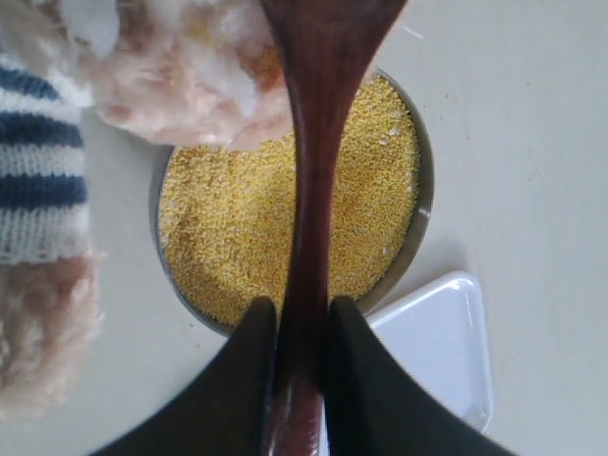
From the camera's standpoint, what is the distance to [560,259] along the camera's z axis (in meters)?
0.47

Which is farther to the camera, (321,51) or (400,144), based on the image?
(400,144)

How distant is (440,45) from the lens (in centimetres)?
32.5

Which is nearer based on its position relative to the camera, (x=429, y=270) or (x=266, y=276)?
(x=266, y=276)

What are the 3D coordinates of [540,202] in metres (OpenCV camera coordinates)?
(0.207, -0.022, 0.426)

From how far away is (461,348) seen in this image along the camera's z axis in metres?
0.44

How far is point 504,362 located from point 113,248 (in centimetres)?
38.3

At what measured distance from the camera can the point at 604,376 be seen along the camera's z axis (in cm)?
58.1

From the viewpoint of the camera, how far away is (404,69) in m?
0.32

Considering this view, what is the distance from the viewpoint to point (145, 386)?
30.8cm

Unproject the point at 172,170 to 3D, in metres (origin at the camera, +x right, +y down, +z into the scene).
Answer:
(-0.056, -0.025, 0.207)

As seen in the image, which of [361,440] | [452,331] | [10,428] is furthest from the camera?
[452,331]

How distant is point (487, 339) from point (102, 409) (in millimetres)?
328

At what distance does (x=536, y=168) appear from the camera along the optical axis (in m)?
0.41

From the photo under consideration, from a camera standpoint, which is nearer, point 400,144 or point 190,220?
point 190,220

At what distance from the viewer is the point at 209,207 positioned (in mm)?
222

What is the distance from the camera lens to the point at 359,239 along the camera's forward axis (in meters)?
0.27

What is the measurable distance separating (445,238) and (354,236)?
0.14m

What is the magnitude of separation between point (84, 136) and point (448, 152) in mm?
246

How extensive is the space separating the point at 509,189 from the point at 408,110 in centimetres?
19.3

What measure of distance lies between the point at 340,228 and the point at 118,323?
0.14m

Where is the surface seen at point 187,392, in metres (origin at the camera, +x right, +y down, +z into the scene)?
(-0.018, 0.026, 0.077)

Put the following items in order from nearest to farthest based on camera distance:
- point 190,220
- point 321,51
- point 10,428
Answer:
point 321,51, point 190,220, point 10,428
